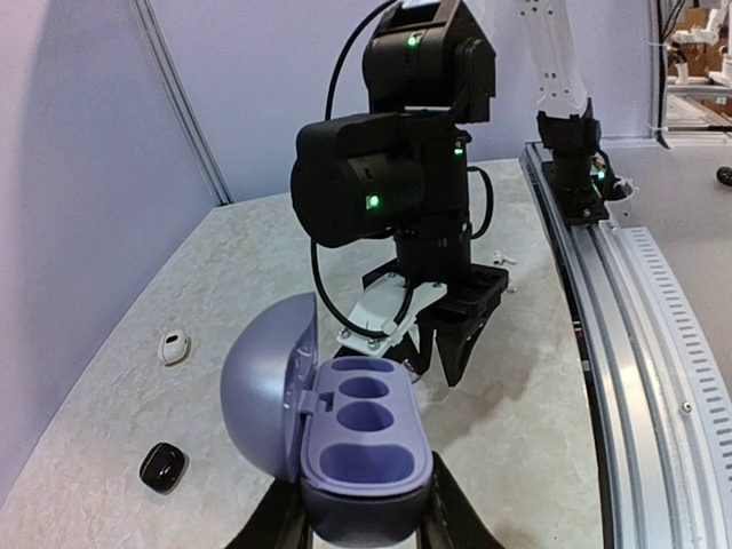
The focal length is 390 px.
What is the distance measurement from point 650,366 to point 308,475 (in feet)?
1.178

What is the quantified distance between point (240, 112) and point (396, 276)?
69.8cm

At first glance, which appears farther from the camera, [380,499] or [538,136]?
[538,136]

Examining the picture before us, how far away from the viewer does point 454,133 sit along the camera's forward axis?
0.238 metres

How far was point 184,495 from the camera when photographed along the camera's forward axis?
31.4 centimetres

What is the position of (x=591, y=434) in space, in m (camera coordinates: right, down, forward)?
(0.189, 0.136, 0.264)

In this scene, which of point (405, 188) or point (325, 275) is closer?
point (405, 188)

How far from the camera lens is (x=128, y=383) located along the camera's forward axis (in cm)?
46.8

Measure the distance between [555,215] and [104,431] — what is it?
687 mm

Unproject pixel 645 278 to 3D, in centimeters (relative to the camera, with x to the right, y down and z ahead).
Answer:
(32.7, 1.1, 36.9)

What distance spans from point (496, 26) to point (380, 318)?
0.634 m

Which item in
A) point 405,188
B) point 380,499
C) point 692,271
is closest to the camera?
point 380,499

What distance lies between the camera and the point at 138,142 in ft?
2.274

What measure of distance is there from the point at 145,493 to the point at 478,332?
37.5 centimetres

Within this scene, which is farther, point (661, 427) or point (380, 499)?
point (661, 427)

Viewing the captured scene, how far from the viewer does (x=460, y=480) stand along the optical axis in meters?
0.273

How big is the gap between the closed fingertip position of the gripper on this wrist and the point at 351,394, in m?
0.021

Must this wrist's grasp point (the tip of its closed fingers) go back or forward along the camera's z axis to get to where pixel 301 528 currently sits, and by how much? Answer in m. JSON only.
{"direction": "back", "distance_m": 0.021}

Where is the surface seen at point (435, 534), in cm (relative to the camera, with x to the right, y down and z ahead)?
(1.5, 5.6, 6.8)

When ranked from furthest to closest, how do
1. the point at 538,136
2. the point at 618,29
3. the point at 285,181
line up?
1. the point at 285,181
2. the point at 538,136
3. the point at 618,29

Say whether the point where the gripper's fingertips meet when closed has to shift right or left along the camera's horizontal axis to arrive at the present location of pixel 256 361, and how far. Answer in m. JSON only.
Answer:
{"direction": "left", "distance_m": 0.020}

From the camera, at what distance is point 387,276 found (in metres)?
0.298

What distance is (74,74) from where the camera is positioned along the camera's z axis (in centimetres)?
52.4

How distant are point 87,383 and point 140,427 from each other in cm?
18.4

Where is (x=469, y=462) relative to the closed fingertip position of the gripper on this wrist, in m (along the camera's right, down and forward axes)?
(0.087, 0.105, 0.191)

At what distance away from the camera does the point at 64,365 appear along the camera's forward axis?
19.64 inches

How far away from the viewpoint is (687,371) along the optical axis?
26.6 cm
